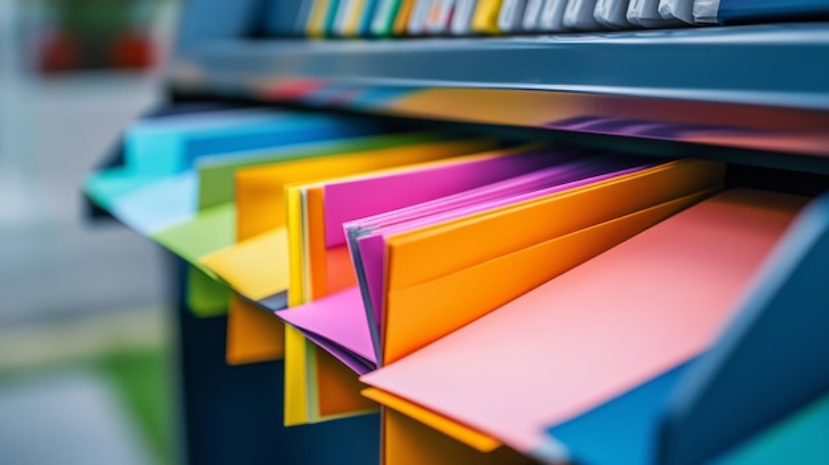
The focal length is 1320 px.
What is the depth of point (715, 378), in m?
0.450
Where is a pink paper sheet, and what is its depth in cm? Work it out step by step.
Location: (596, 322)
Endpoints: (433, 410), (803, 203)
Size in the image = sqrt((803 - 433)^2 + (410 - 203)^2) = 424 px
Real size ≈ 17.0 cm
Distance = focal length * real size / size in the image = 1320 * 17.0 / 424 = 52.9 cm
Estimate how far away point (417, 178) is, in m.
0.657
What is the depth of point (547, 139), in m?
0.712
